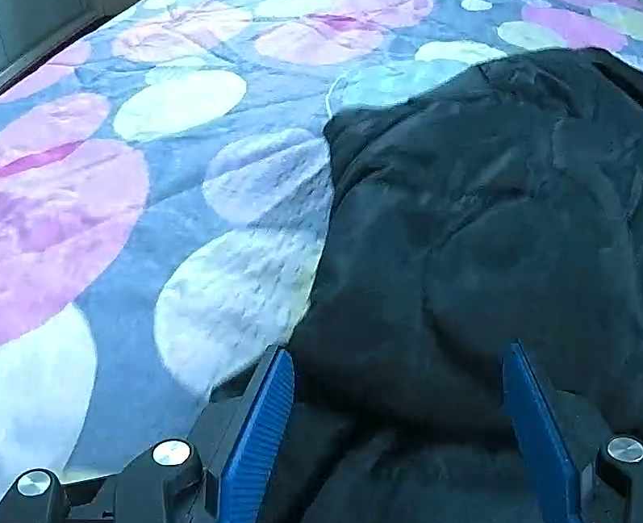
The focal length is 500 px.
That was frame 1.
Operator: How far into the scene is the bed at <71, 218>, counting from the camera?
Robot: about 252 mm
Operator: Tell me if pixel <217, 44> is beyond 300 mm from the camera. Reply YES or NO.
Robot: YES
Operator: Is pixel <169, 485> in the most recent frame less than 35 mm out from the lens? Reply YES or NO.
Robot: NO
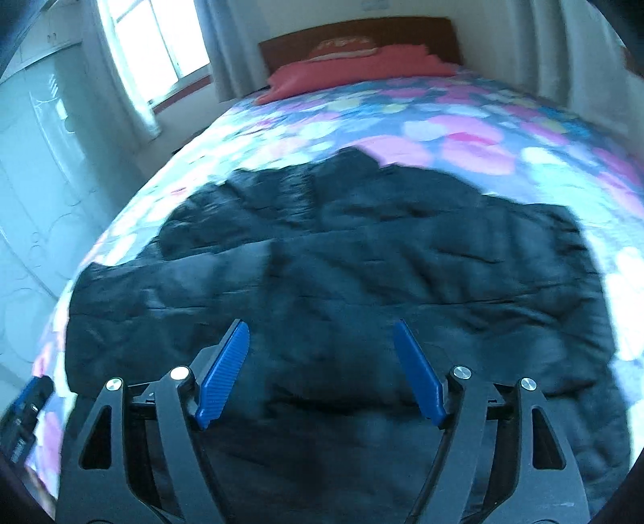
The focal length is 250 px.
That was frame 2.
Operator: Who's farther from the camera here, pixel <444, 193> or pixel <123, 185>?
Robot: pixel <123, 185>
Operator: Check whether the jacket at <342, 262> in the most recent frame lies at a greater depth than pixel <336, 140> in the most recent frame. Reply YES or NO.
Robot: NO
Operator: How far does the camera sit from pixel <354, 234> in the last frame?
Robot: about 207 mm
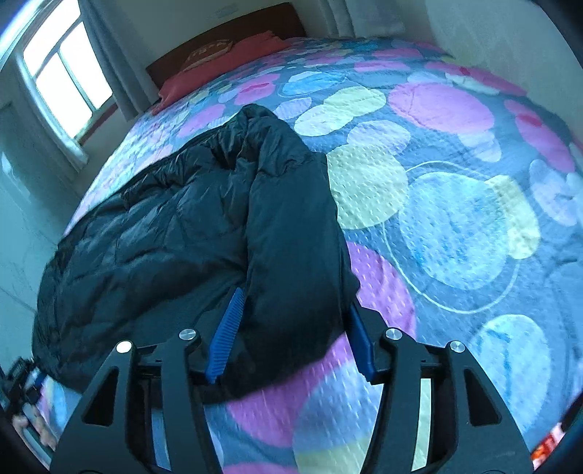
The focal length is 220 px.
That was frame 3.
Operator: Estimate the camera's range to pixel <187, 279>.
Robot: about 146 mm
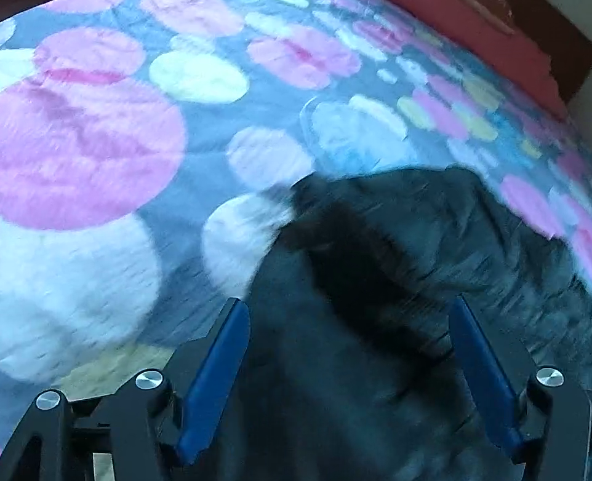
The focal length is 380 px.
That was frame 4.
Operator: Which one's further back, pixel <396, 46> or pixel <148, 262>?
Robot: pixel <396, 46>
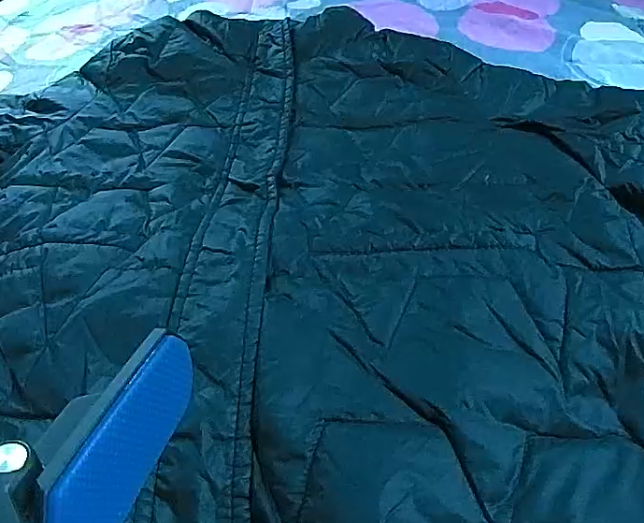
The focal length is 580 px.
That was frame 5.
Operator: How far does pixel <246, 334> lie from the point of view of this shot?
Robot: about 281 mm
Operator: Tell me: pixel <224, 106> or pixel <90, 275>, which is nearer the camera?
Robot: pixel <90, 275>
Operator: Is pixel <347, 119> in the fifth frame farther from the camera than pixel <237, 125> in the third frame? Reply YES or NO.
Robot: YES
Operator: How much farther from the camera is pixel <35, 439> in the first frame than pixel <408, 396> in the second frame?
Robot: 53 mm
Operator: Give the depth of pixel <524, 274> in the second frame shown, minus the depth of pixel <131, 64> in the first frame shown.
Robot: -251 mm
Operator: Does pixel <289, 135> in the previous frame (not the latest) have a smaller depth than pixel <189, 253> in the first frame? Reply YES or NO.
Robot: NO
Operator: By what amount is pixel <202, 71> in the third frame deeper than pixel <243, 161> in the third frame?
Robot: about 818 mm
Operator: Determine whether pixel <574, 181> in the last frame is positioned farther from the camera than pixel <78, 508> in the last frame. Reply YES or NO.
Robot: YES
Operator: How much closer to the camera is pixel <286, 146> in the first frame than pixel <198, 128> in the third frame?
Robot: 156 mm
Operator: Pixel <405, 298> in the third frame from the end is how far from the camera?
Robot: about 129 mm
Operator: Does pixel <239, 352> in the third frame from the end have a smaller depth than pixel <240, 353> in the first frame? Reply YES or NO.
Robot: YES
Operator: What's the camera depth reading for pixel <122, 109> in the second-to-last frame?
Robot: about 258 mm
